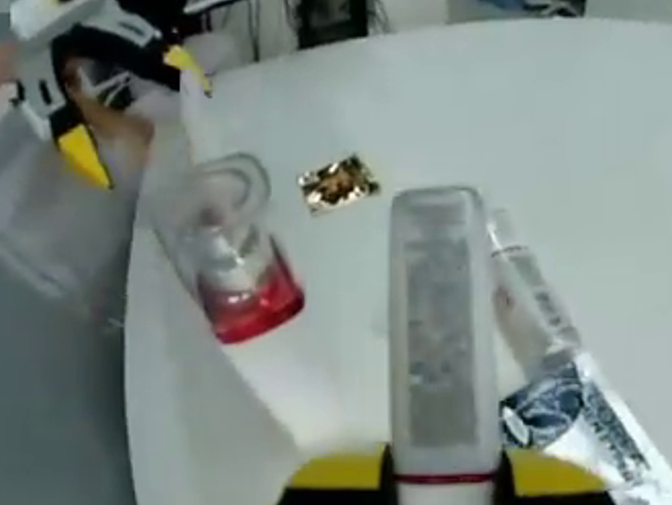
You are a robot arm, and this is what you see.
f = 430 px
What's the distance between the flat packet at [591, 436] and the point at [483, 342] (metres)?

~0.159 metres

For this image, is the camera closer to the flat packet at [591, 436] or not, when compared with the point at [483, 342]?

nope

How far into the scene is the point at [548, 121], counting from the camera (metres)?

~0.424 metres

How much distance separates the camera from the point at [487, 13] (metres)?

~2.838 metres

Work out how far the point at [356, 103] is from the camera's viewpoint. Give it in metres.

~0.504 metres

